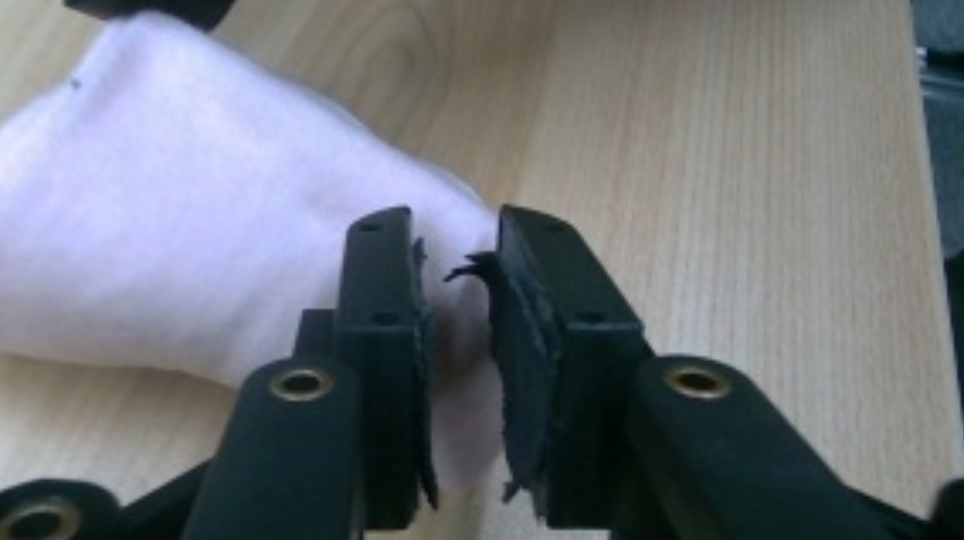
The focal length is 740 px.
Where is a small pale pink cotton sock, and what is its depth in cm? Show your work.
Pixel: (154, 205)
Edges: (192, 370), (276, 77)
Size in pixels = sqrt((276 - 192)^2 + (370 - 77)^2) = 305 px
Actual size: about 4.5 cm
Distance from the camera = focal length * actual size / size in pixels = 740 * 4.5 / 305 = 10.9 cm
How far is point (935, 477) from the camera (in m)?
0.121
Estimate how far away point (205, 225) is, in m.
0.108
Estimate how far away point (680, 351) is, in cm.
13.2
